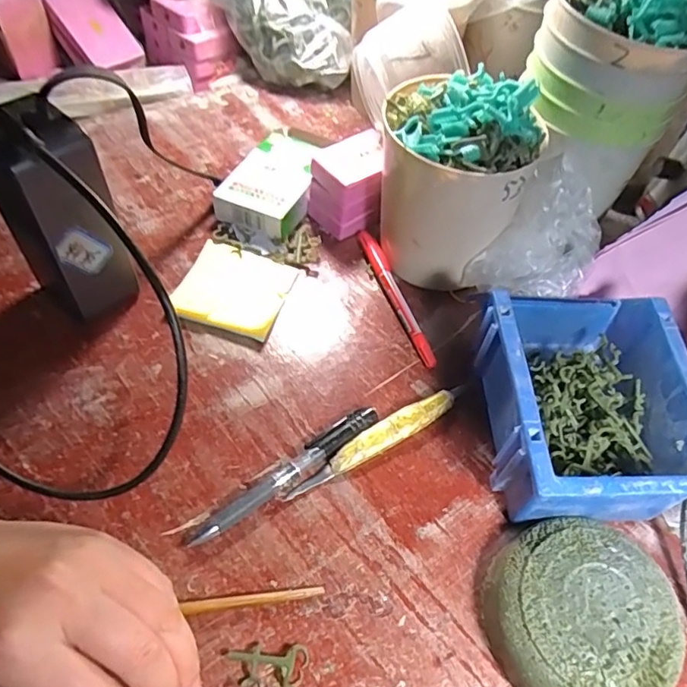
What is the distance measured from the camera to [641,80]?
0.35 metres

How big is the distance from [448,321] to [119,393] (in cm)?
24.5

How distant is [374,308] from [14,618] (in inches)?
11.98

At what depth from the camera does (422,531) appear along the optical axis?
0.33 metres

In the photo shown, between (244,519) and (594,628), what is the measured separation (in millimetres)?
205

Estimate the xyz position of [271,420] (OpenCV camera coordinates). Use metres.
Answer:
(-0.047, 0.053, 0.373)

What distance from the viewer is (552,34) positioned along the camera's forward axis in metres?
0.38

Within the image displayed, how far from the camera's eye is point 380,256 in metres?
0.46

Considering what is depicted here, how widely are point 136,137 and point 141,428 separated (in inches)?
11.93

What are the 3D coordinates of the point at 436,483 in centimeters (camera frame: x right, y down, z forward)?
(6.2, 9.2, 34.9)

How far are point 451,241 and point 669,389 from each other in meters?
0.18

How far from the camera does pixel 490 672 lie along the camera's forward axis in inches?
11.07

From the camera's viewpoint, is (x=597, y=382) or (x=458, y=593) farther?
(x=597, y=382)

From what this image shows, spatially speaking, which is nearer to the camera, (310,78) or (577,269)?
(577,269)

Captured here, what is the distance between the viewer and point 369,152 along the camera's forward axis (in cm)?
46.1

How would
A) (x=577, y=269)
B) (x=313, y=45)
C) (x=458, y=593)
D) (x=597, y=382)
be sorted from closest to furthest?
(x=458, y=593) < (x=597, y=382) < (x=577, y=269) < (x=313, y=45)

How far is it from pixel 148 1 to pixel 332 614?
615 mm

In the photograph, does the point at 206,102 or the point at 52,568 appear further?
the point at 206,102

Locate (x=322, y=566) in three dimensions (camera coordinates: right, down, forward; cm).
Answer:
(-1.2, 13.1, 31.3)

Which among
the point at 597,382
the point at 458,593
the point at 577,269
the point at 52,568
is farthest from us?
the point at 577,269

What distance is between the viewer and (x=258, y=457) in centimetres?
35.5

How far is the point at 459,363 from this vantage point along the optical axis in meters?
0.41

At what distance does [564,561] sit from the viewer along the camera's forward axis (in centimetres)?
28.6
